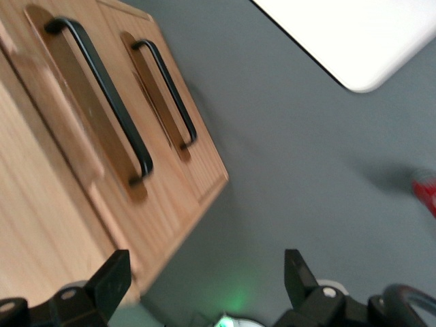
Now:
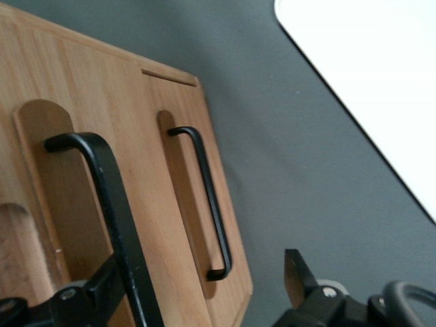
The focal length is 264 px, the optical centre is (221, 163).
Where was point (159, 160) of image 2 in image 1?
[127, 62]
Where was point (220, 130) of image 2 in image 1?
[177, 54]
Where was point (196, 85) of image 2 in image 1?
[150, 20]
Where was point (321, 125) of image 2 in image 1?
[249, 31]
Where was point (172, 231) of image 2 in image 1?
[146, 109]
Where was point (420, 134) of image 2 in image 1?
[319, 19]
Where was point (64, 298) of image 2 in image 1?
on the gripper
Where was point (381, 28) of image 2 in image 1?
out of view
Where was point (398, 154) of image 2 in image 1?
[307, 39]
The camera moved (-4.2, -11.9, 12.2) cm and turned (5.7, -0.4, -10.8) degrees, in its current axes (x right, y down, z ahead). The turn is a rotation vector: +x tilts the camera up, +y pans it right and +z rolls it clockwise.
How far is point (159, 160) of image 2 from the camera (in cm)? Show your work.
Same point in image 1: (127, 62)
Lens distortion: small
Corrected for the turn = (127, 62) rotated by (-5.7, 0.4, 10.8) degrees = (150, 76)
Parallax in y = 76 - 160 = -84 px
Pixels from centre = 76 - 163 = -87 px
Depth = (focal length * move down - pixels from centre * move ahead) / parallax = (264 * (-11.9) - (-87) * 12.2) / (-84) = (-3141.6 - (-1061.4)) / (-84) = -2080.2 / (-84) = 24.8 cm
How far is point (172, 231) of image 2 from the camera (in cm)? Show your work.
Same point in image 1: (146, 109)
Lens distortion: small
Corrected for the turn = (146, 109) rotated by (-5.7, 0.4, 10.8) degrees = (158, 123)
Parallax in y = 123 - 231 = -108 px
Pixels from centre = 123 - 163 = -40 px
Depth = (focal length * move down - pixels from centre * move ahead) / parallax = (264 * (-11.9) - (-40) * 12.2) / (-108) = (-3141.6 - (-488)) / (-108) = -2653.6 / (-108) = 24.6 cm
